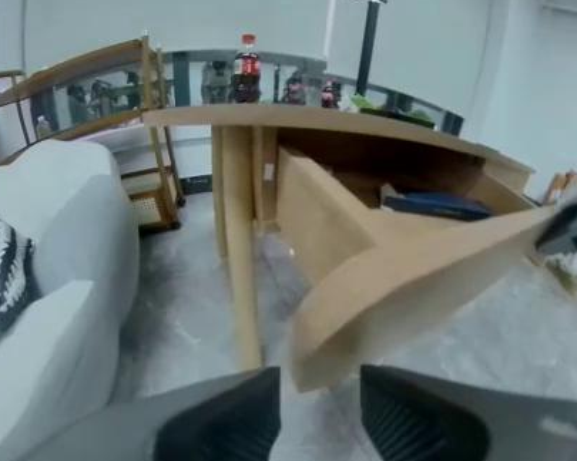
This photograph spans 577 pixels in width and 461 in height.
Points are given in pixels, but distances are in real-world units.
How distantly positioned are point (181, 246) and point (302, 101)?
47.77 inches

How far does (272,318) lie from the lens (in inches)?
19.47

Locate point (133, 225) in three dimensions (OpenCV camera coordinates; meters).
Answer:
(-0.307, -0.016, 0.386)

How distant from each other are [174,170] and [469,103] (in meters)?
2.57

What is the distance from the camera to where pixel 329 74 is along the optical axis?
4.005 feet

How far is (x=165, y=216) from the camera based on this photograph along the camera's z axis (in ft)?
2.53

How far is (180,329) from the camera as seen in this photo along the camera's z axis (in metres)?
0.45

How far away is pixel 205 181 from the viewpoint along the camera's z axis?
1.14 metres

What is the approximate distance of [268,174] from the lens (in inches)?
7.81

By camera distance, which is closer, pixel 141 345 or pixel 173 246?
pixel 141 345

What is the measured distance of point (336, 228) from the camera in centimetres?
12.2

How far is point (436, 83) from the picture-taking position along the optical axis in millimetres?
1392

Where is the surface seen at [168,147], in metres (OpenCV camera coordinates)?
(-0.504, -0.357, 0.845)

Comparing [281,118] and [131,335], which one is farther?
[131,335]

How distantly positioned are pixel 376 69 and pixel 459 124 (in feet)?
4.16

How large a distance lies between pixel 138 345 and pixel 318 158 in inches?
21.25

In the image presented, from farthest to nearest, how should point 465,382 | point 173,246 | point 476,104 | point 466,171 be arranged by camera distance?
point 476,104
point 173,246
point 465,382
point 466,171

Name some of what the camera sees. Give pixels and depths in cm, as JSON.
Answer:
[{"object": "cola bottle", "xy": [248, 61], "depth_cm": 40.0}]
